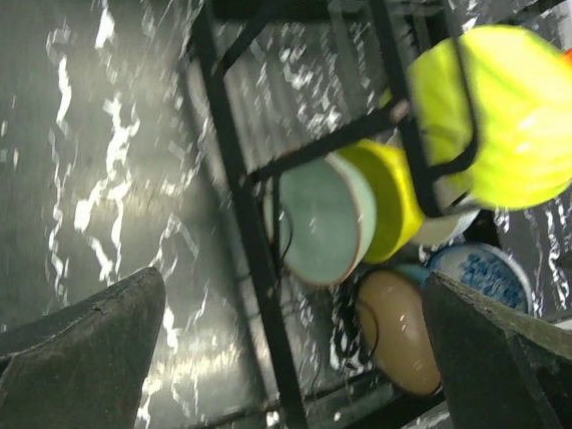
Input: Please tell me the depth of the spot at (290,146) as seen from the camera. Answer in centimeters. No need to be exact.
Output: It's about 45 centimeters away.
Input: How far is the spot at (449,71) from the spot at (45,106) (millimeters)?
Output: Around 306 millimeters, point to point.
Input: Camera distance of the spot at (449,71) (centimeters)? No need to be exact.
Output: Roughly 21 centimeters.
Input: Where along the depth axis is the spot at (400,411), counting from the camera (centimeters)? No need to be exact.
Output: It's about 41 centimeters away.
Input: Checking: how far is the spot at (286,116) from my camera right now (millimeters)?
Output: Roughly 450 millimeters from the viewpoint.
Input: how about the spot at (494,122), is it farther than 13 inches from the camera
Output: No.
